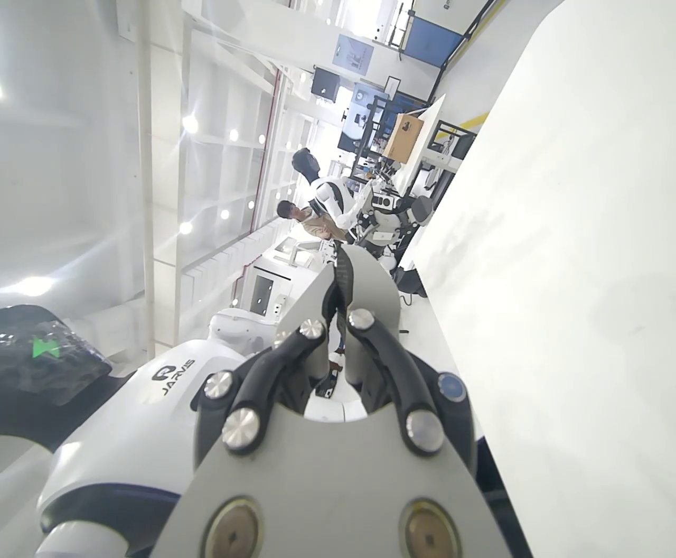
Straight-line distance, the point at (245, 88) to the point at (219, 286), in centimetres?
387.3 cm.
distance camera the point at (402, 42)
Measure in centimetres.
412.4 cm.
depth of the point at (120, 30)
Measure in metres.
2.528 m.
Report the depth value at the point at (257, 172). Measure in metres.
5.500 m.
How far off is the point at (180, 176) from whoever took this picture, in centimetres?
329.6 cm.
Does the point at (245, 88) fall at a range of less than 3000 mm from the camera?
No.
